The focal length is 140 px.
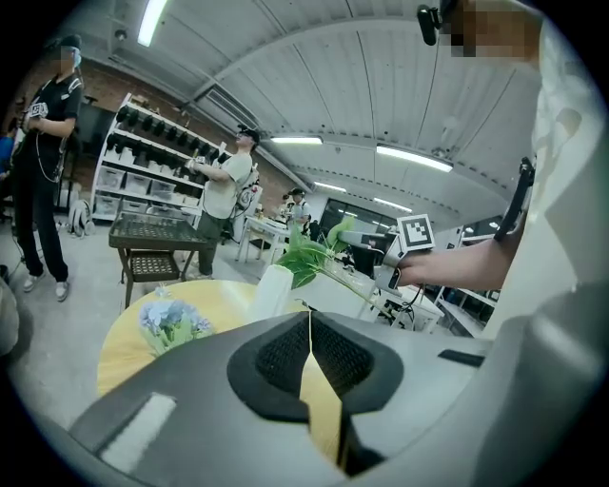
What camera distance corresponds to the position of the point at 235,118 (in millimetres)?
2165

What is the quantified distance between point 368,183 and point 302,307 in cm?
434.0

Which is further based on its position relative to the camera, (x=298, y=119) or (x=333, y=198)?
(x=333, y=198)

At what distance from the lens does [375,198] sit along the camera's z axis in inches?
171.41

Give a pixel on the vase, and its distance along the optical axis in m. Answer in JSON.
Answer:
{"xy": [270, 289], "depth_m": 0.235}

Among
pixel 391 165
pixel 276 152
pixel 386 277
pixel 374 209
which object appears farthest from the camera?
pixel 374 209

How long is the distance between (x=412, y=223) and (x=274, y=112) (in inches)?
129.79

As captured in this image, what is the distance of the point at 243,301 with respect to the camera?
1.422ft

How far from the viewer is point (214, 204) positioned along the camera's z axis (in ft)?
4.05

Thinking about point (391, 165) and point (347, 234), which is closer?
point (347, 234)

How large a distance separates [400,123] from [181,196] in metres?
3.77

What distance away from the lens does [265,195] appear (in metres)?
4.45

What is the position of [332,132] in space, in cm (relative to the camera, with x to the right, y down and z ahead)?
(48.8, -211.9, 237.5)

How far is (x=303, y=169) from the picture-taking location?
460.2 centimetres

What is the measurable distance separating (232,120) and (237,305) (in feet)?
11.97

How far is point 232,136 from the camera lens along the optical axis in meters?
2.83

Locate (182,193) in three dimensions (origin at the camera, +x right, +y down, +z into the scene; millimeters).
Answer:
(-2362, -916, 2141)

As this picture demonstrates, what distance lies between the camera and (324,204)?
498.1 cm
